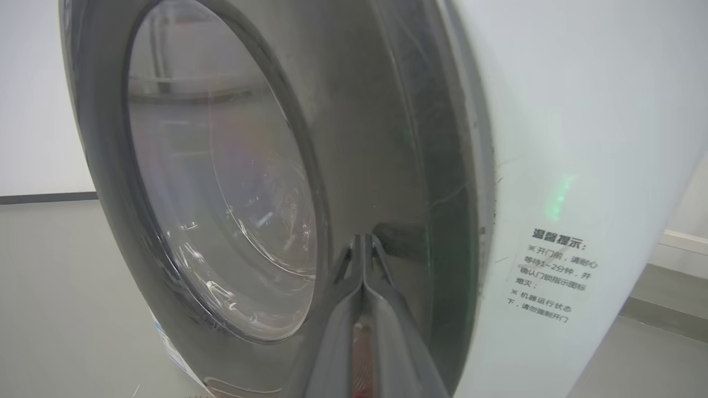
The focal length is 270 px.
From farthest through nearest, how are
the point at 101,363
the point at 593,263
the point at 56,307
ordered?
the point at 56,307
the point at 101,363
the point at 593,263

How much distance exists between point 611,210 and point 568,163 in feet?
0.08

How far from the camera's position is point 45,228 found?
1.04 meters

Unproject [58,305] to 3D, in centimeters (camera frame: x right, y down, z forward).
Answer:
(-79.8, 29.6, 70.2)

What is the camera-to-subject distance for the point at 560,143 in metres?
0.11

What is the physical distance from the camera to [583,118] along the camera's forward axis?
100 millimetres

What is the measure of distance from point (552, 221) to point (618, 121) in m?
0.04

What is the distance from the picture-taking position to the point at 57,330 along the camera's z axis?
63.1 centimetres

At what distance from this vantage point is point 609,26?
88 millimetres

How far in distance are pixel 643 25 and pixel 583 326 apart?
122mm

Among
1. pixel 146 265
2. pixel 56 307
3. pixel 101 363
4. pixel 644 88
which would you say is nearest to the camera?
pixel 644 88

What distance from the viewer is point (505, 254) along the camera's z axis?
140 millimetres

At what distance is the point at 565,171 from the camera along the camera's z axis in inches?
4.23

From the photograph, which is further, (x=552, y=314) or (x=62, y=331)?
(x=62, y=331)

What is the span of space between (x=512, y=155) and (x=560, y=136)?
20mm

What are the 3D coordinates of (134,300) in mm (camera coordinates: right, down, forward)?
(-607, 291, 744)

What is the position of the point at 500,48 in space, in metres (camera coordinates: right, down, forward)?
(0.061, -0.061, 0.109)

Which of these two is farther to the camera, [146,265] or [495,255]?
[146,265]

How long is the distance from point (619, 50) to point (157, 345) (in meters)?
0.86

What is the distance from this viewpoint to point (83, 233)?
103.4 cm

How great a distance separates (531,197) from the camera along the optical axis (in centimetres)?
12.2

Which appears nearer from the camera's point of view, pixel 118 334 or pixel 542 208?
pixel 542 208

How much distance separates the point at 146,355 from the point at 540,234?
80.8 cm
